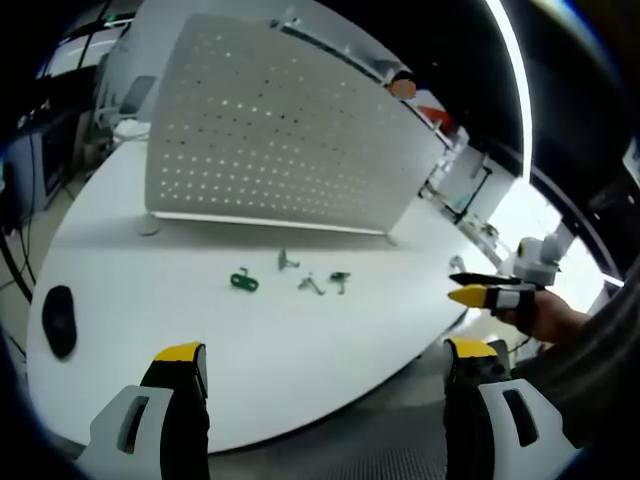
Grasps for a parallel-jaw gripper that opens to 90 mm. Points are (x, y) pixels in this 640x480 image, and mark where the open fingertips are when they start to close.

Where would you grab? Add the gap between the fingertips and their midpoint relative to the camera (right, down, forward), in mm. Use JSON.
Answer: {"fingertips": [[266, 260], [298, 261]], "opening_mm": 64, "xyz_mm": [-75, 30, 392]}

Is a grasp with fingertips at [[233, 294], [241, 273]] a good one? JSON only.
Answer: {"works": true}

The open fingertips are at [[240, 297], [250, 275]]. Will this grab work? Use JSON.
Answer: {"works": true}

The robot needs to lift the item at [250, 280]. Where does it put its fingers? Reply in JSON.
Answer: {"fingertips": [[239, 296], [246, 275]]}

